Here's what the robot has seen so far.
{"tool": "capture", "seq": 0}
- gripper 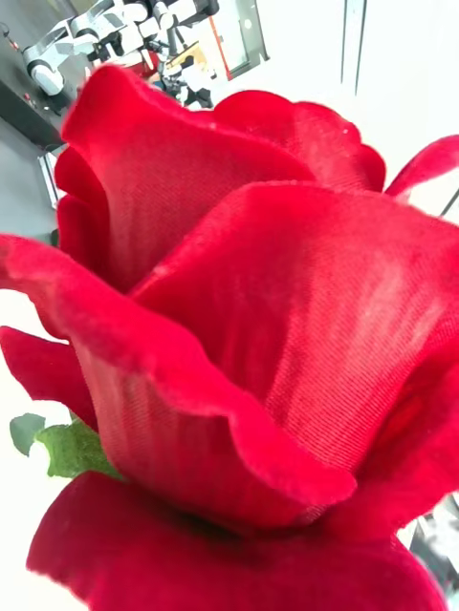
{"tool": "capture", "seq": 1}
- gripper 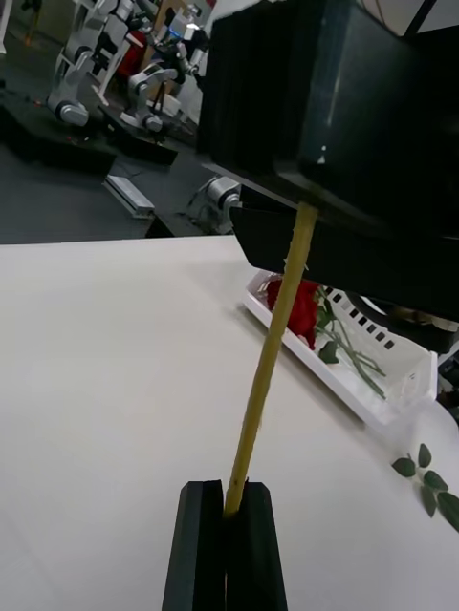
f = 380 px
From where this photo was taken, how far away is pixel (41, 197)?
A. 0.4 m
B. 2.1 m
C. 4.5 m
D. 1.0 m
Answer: B
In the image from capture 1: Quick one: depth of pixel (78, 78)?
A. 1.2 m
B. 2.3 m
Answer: B
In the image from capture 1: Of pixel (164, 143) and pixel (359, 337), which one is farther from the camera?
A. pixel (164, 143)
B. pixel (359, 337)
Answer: A
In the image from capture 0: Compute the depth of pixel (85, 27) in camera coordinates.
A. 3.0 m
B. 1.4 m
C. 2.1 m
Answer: C
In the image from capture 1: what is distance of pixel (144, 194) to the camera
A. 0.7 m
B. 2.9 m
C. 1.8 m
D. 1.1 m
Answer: B
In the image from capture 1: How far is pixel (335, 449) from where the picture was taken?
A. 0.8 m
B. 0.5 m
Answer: B
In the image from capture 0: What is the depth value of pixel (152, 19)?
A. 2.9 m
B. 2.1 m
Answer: B
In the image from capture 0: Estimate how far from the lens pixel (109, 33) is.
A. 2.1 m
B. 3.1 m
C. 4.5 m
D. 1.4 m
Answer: A
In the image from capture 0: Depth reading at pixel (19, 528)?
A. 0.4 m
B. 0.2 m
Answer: A
